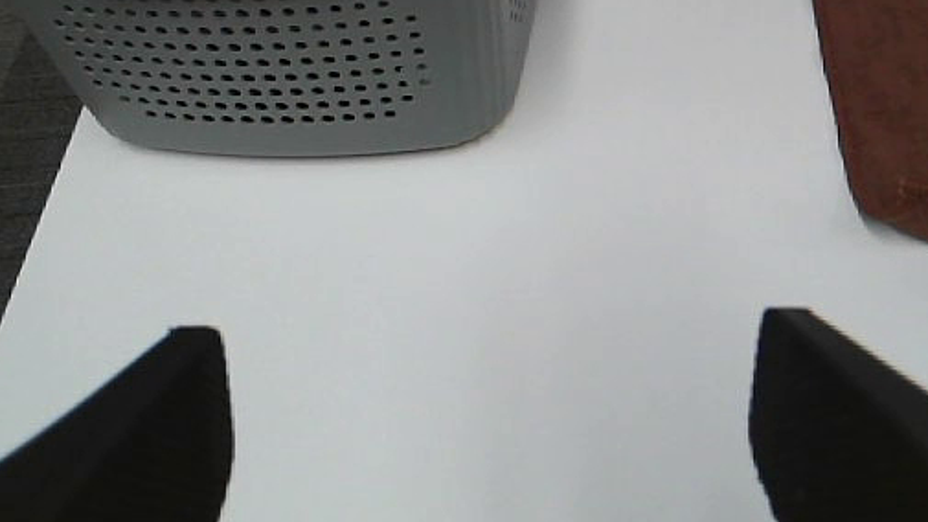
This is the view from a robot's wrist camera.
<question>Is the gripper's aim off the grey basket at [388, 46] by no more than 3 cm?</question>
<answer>Nope.</answer>
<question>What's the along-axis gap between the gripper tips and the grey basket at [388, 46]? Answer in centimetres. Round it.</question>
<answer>About 29 cm.</answer>
